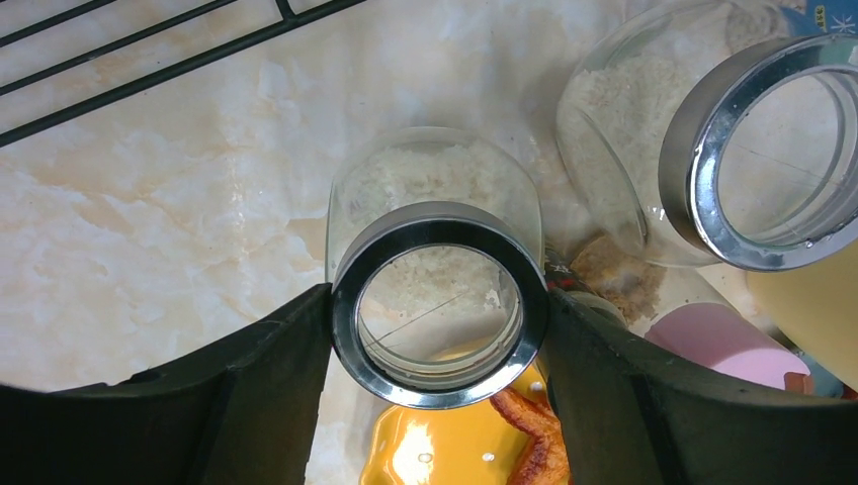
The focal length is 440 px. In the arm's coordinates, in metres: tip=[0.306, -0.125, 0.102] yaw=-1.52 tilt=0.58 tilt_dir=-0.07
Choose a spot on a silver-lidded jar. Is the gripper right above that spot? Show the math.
Silver-lidded jar: pixel (403, 330)
Where the gripper would land: (424, 230)
Offset right in the picture ≈ -0.013 m
Offset up in the picture ≈ -0.061 m
Picture right, in the arm's axes = (cos(yaw), sin(yaw)) = (cos(-1.52), sin(-1.52)) = (0.051, -0.999)
Picture up, in the arm's axes = (-sin(yaw), cos(yaw)) = (0.999, 0.051)
Move = offset right × picture right + offset up × picture up = -0.013 × (0.051, -0.999) + (-0.061) × (0.999, 0.051) = (-0.062, 0.010) m
Goal = tip + move = (0.306, -0.125) + (-0.062, 0.010) = (0.244, -0.115) m
Length of the move = √((-0.062)² + 0.010²) = 0.063 m
Lined up (within 0.02 m)? 0.063 ≥ 0.02, so no
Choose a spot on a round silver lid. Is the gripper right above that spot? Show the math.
Round silver lid: pixel (778, 61)
Where the gripper would land: (424, 230)
Offset right in the picture ≈ 0.090 m
Offset up in the picture ≈ 0.075 m
Picture right, in the arm's axes = (cos(yaw), sin(yaw)) = (cos(-1.52), sin(-1.52)) = (0.051, -0.999)
Picture up, in the arm's axes = (-sin(yaw), cos(yaw)) = (0.999, 0.051)
Move = offset right × picture right + offset up × picture up = 0.090 × (0.051, -0.999) + 0.075 × (0.999, 0.051) = (0.080, -0.086) m
Goal = tip + move = (0.306, -0.125) + (0.080, -0.086) = (0.386, -0.211) m
Length of the move = √(0.080² + (-0.086)²) = 0.117 m
Lined up (within 0.02 m)? 0.117 ≥ 0.02, so no
